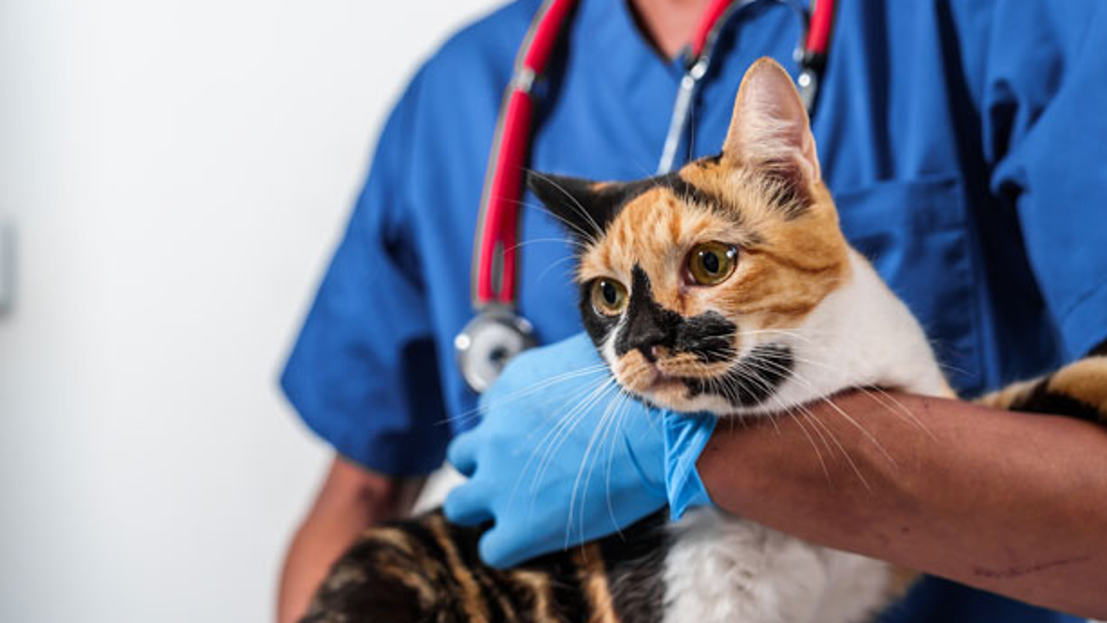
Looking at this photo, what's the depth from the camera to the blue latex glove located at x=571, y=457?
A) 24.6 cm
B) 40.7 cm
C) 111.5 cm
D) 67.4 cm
D) 67.4 cm
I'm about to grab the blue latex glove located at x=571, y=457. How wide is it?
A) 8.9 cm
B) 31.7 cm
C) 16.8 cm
A) 8.9 cm
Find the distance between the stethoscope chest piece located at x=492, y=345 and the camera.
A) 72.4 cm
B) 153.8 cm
A) 72.4 cm
